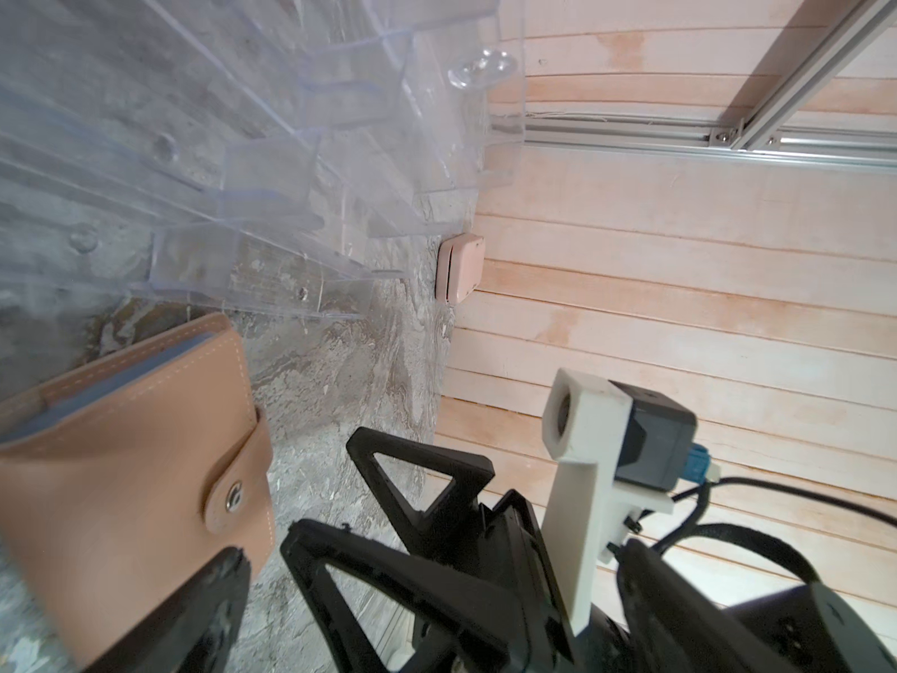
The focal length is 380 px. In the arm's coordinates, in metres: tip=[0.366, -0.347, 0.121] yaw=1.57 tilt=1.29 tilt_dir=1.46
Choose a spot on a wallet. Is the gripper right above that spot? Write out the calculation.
Wallet: at (113, 468)
Spot straight below the gripper: (120, 465)
Error right in the image ≈ -0.002 m
Error up in the image ≈ 0.001 m
Image right, in the arm's axes = (cos(yaw), sin(yaw)) = (cos(1.57), sin(1.57)) = (0.001, 1.000)
Image up, in the arm's axes = (-sin(yaw), cos(yaw)) = (-1.000, 0.001)
Move = error right · image right + error up · image up = -0.002 · (0.001, 1.000) + 0.001 · (-1.000, 0.001) = (-0.001, -0.002) m
Goal = tip + move = (0.366, -0.347) + (-0.001, -0.002) = (0.365, -0.349) m
Distance to move = √((-0.001)² + (-0.002)²) = 0.002 m
Lined up (within 0.02 m)? 0.002 < 0.02, so yes
